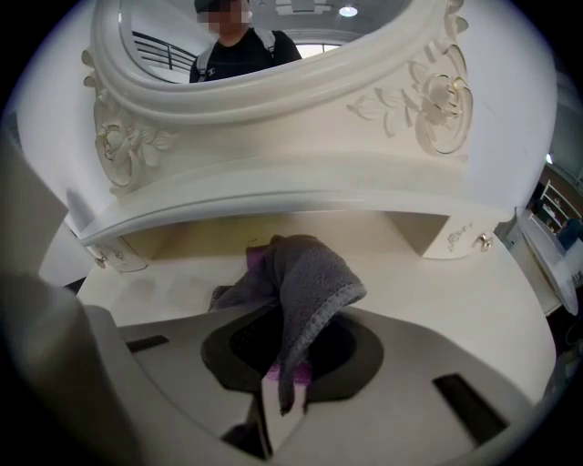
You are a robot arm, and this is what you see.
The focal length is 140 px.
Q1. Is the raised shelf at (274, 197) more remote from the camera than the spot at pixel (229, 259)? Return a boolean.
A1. false

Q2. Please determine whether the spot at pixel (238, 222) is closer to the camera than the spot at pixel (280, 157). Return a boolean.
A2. false

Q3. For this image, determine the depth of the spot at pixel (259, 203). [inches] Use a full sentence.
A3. Seen from the camera, the spot at pixel (259, 203) lies at a depth of 3.1 inches.

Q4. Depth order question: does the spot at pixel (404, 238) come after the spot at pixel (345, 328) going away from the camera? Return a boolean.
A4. true

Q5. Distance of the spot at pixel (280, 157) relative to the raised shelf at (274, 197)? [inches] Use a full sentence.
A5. As the crow flies, the raised shelf at (274, 197) to the spot at pixel (280, 157) is 4.0 inches.

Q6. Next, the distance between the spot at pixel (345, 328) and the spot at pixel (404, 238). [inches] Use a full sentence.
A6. The vector from the spot at pixel (345, 328) to the spot at pixel (404, 238) has a length of 6.0 inches.

